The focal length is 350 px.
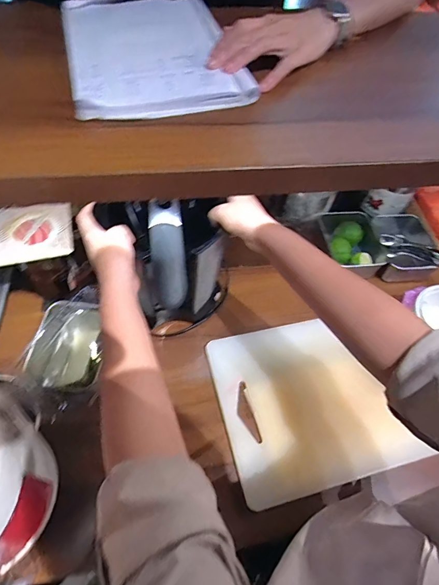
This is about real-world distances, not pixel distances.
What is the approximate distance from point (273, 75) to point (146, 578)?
1.544 feet

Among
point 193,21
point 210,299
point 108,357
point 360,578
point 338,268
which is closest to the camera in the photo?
point 360,578

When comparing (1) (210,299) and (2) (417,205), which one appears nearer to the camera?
(1) (210,299)

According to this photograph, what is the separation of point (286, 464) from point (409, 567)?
271mm

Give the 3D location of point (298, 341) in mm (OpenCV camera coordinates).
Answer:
(128, 79, 575)

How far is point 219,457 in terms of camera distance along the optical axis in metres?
0.498

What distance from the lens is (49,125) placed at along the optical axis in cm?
35.4

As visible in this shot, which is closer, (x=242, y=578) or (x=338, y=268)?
(x=242, y=578)

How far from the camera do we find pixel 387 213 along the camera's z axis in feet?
2.402

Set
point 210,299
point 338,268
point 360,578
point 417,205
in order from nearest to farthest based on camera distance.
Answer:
point 360,578 → point 338,268 → point 210,299 → point 417,205

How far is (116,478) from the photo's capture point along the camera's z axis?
0.864ft

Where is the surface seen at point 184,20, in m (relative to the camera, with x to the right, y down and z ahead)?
(-0.046, -0.354, 0.462)

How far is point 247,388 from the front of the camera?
554 mm

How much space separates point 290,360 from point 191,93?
40.0cm

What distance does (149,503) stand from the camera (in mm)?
252

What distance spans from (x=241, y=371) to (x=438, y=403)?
31.0 cm

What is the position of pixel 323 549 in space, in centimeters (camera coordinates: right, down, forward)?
(7.6, 18.9, 26.0)

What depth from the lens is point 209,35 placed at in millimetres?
444

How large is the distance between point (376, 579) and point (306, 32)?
0.500m

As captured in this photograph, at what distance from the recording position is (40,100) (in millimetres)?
375

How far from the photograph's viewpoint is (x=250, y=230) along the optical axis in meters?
0.422

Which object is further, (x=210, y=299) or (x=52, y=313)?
(x=210, y=299)

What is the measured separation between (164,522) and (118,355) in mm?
150
